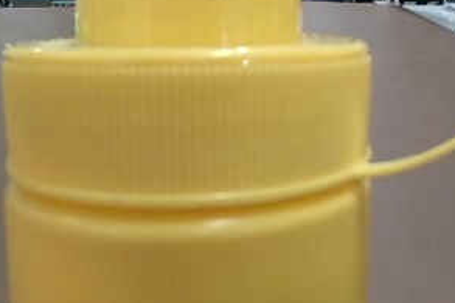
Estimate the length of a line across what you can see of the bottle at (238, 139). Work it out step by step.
True size ≈ 5.6 cm
Endpoints: (6, 139), (368, 139)
Apparent size = 368 − 6 = 362 px
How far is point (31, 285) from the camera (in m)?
0.089
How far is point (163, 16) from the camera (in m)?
0.082
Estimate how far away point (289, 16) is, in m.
0.091
